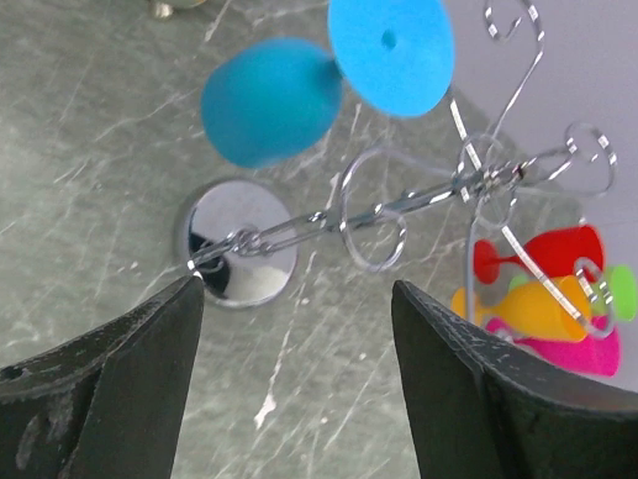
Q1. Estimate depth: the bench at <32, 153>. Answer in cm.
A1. 42.4 cm.

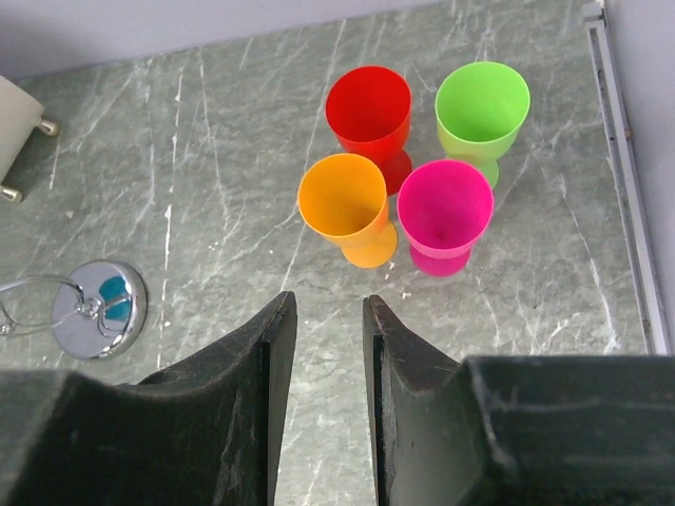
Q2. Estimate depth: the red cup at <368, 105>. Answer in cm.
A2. 45.0 cm.

